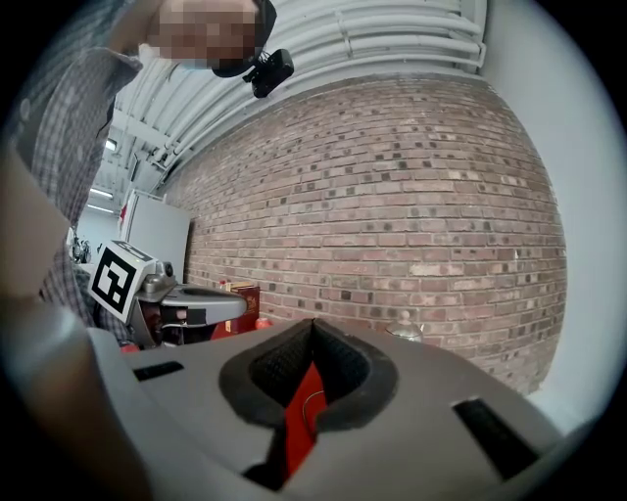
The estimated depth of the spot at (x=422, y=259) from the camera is 49.4 cm.
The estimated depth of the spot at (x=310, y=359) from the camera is 9.5 cm.
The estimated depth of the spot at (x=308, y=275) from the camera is 66.7 cm.
